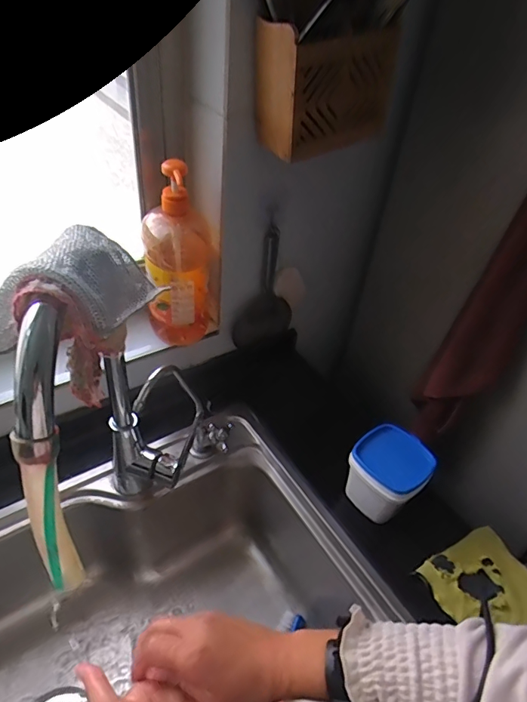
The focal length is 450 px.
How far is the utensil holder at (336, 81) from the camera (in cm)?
52.8
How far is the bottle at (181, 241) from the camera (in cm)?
65.2
